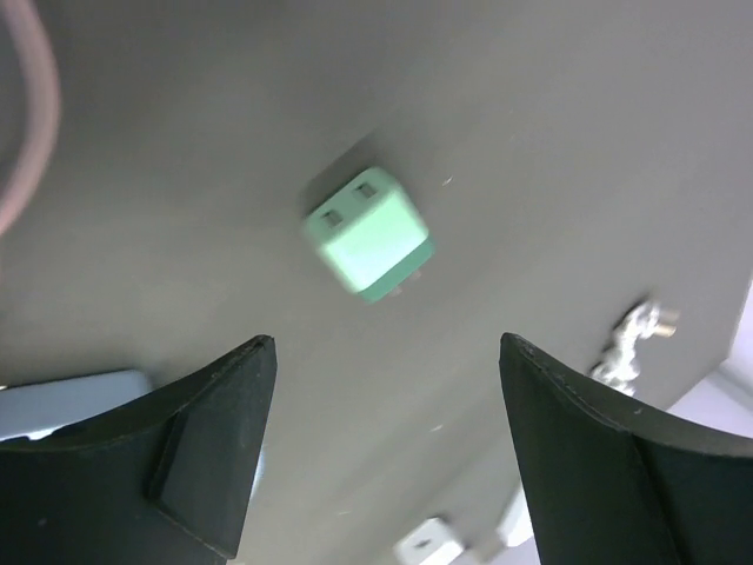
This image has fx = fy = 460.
1. What width must the gripper clear to close on the green plug cube, in mm? Roughly is fine.
~43 millimeters
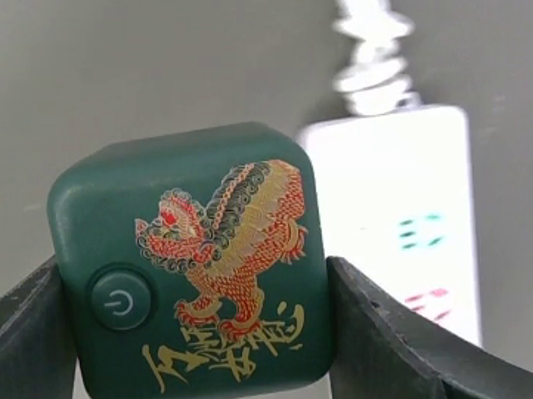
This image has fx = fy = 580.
2. What width must the gripper clear to close on the round power button, in mm? Roughly is fine.
~12 millimeters
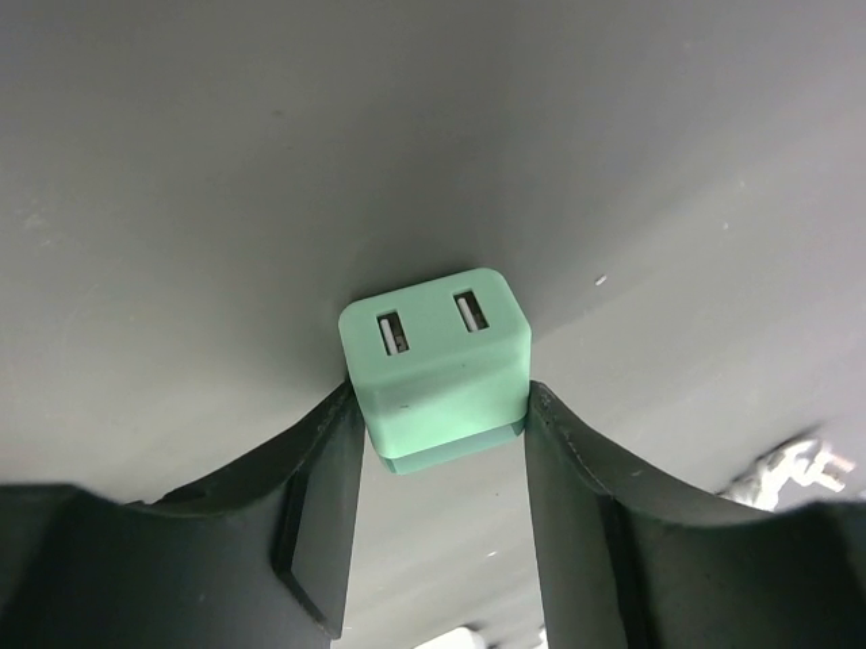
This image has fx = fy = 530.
3. What width must the gripper clear to close on the plug, in mm? Roughly is fine.
~38 millimeters
